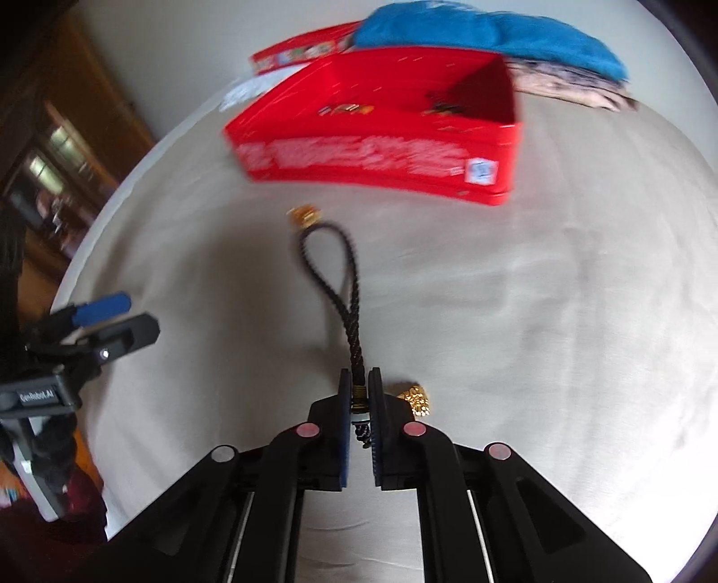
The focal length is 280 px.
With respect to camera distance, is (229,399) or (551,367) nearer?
(551,367)

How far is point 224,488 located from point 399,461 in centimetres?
4.7

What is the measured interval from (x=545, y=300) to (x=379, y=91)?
1.142ft

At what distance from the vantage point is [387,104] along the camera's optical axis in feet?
0.904

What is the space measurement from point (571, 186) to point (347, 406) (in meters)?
0.240

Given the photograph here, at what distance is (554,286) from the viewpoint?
0.453ft

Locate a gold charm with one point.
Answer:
(415, 398)

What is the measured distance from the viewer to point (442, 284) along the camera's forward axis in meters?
0.156

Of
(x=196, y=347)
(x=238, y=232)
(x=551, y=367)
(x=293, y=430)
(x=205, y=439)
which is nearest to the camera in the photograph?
(x=293, y=430)

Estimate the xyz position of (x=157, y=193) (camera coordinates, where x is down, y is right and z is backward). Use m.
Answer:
(-0.180, -0.324, -0.328)

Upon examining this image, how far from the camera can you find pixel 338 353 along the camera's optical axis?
152 mm

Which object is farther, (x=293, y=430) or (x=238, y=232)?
(x=238, y=232)

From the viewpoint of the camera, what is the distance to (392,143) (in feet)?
0.525

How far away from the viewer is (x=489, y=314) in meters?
0.142

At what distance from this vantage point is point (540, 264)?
146 millimetres

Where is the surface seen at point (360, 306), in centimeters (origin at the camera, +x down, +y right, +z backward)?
(0.1, 0.1, -16.2)

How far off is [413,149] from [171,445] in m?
0.268

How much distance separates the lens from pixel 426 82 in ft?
0.889
